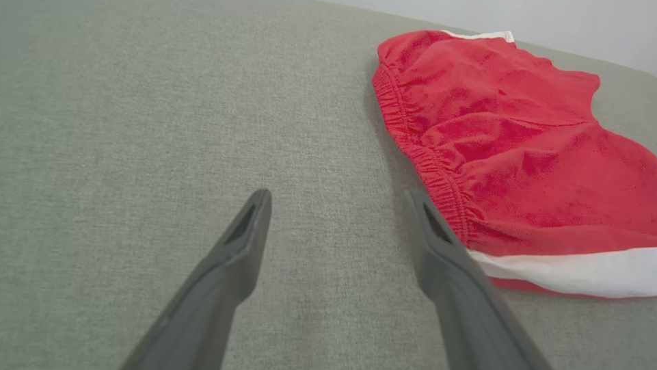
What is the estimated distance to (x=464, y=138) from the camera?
0.719 feet

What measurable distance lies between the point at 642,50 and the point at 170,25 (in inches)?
36.16

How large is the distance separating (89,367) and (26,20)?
27.4 cm

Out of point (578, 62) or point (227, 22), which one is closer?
point (227, 22)

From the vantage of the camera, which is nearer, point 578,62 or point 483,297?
point 483,297

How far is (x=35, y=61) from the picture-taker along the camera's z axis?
0.219 meters

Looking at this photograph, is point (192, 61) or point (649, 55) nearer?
point (192, 61)

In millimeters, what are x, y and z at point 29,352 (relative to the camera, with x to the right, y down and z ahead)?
(-121, 68, 133)

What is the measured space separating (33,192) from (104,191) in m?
0.034

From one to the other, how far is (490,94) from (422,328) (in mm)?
190

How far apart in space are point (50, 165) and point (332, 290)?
0.545 feet

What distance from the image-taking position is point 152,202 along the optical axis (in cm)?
17.7

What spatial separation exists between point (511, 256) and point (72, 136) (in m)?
0.254

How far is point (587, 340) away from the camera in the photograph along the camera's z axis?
0.641 ft

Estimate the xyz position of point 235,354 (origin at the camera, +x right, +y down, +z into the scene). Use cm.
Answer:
(-4.2, 7.6, 15.2)

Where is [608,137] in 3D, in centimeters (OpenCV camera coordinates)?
(25.9, -4.4, 29.2)

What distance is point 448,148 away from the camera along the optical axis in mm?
200

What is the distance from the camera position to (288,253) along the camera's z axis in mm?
179

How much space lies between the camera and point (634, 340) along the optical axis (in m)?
0.203

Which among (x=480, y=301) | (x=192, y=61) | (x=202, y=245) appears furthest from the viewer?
(x=192, y=61)

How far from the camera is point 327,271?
7.07 inches

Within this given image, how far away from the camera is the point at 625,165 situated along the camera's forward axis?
277 mm

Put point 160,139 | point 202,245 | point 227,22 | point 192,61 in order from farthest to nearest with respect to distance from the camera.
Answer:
1. point 227,22
2. point 192,61
3. point 160,139
4. point 202,245
